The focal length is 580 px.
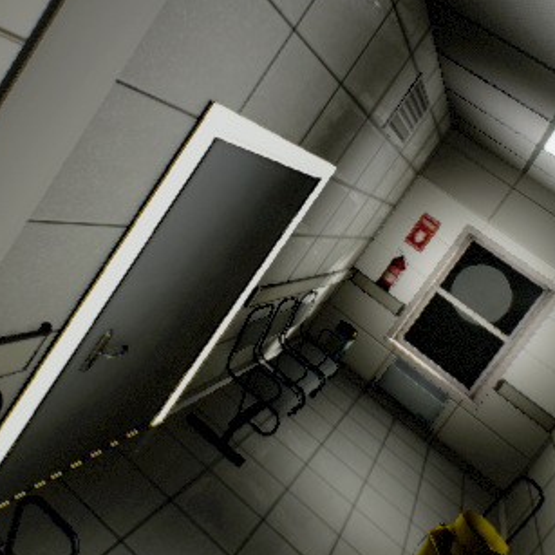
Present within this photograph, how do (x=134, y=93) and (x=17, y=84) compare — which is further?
(x=134, y=93)

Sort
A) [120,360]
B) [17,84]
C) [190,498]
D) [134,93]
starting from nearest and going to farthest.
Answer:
[17,84]
[134,93]
[120,360]
[190,498]

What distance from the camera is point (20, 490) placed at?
3.08 m

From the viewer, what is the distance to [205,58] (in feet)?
6.19

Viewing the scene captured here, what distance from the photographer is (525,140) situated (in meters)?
4.79

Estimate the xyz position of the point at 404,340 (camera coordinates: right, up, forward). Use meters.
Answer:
(1.61, -0.77, 7.29)

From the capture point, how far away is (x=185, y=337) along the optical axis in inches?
141

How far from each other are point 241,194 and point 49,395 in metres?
1.21

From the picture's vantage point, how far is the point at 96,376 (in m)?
2.90

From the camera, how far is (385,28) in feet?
9.73

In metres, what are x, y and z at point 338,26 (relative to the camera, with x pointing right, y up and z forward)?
(0.28, 1.15, 2.51)

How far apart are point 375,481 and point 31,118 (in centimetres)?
486

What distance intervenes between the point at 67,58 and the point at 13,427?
1681mm

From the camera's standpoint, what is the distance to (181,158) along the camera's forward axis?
2.14 meters

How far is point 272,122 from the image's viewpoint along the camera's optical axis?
261 centimetres

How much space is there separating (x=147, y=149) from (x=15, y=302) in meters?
0.66

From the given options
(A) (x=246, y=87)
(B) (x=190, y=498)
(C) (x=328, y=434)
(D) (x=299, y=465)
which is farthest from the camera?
(C) (x=328, y=434)

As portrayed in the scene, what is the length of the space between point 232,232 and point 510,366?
492 cm

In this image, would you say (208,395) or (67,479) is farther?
(208,395)

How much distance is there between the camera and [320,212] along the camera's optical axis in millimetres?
4329

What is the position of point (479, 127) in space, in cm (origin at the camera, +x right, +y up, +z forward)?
(207, 153, 559)

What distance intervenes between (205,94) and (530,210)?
220 inches

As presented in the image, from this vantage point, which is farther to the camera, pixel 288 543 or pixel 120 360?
pixel 288 543
